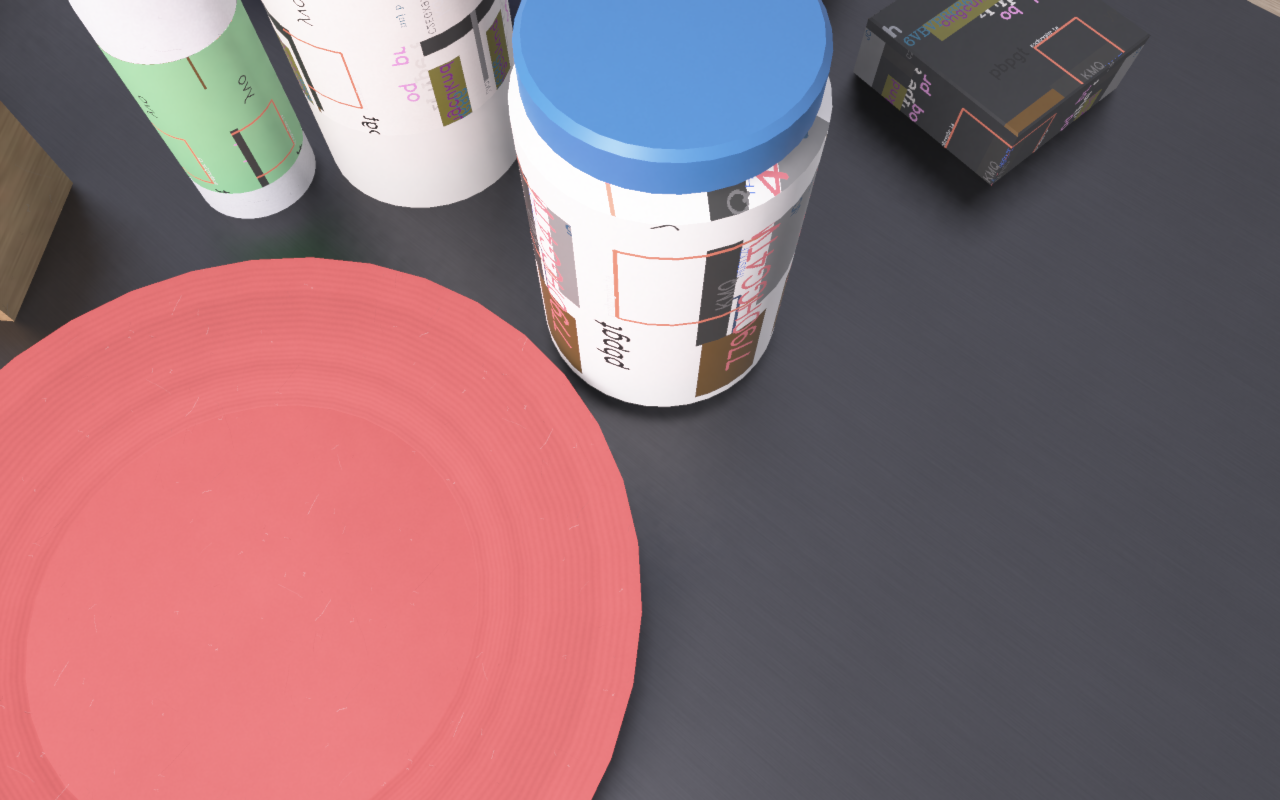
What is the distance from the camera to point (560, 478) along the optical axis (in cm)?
28.8

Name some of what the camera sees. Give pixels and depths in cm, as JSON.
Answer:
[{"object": "box", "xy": [996, 70], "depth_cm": 33.7}]

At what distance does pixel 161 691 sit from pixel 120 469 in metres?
0.07

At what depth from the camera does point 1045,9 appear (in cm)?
35.0

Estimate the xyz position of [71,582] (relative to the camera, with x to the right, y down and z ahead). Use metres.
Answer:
(-0.173, 0.056, 0.284)

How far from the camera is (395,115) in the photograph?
0.30 m

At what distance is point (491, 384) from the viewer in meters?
0.30

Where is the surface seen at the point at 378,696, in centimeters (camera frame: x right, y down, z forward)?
(-7.6, 8.6, 27.0)

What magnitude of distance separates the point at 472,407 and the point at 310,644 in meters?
0.09

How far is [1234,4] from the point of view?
390mm

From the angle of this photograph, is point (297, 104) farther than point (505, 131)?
Yes

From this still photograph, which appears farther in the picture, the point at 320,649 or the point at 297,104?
the point at 297,104

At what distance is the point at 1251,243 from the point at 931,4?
147 millimetres

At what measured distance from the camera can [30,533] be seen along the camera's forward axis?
11.29 inches

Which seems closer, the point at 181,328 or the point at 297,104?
the point at 181,328

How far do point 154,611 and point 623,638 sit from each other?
14.2 centimetres

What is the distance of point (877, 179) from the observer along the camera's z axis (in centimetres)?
35.2

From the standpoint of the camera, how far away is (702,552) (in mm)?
292
